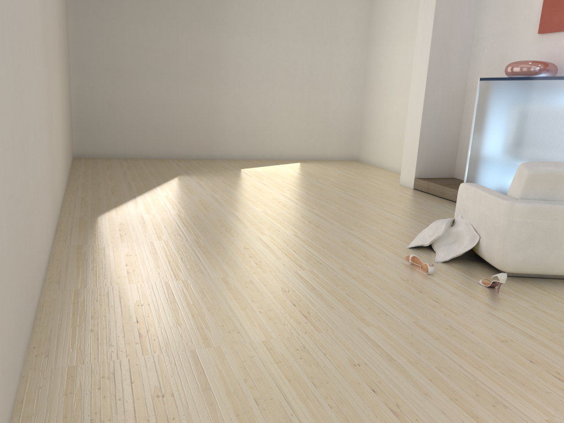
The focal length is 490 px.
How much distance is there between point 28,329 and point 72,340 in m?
0.20

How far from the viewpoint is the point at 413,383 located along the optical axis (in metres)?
2.17

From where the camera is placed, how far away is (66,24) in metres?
7.23

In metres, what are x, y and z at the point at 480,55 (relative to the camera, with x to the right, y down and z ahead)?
(2.75, -2.16, 6.78)

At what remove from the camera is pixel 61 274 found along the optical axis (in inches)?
125

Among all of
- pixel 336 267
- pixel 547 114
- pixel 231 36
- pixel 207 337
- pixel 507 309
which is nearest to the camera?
pixel 207 337

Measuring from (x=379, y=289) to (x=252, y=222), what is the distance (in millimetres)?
1811

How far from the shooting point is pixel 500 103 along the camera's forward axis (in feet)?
18.4

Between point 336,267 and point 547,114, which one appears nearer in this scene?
point 336,267

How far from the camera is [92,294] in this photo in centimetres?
289

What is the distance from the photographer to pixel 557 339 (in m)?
2.66

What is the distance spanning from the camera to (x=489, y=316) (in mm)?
2903

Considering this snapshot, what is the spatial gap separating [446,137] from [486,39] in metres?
1.40

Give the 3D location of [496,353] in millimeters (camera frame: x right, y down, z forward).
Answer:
(1084, 720, 2469)

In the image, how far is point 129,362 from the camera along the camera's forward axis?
220 centimetres

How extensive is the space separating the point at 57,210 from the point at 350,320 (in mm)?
2903

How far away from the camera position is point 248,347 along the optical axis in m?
2.39

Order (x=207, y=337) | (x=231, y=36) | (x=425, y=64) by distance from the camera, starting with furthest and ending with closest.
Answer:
(x=231, y=36) → (x=425, y=64) → (x=207, y=337)

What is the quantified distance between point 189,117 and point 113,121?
50.6 inches

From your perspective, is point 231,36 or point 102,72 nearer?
point 102,72

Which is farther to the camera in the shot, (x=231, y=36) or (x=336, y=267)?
(x=231, y=36)

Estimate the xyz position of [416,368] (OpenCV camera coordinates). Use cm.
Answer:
(63, 73, 229)

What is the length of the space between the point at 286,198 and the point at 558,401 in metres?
4.12
